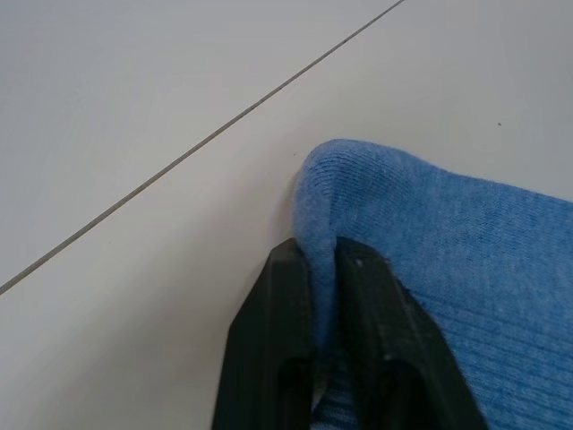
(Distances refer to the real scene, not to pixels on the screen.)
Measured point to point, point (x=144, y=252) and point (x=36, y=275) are 0.028 m apart.
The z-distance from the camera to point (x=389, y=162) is 0.101 m.
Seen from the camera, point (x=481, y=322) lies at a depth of 0.091 m.
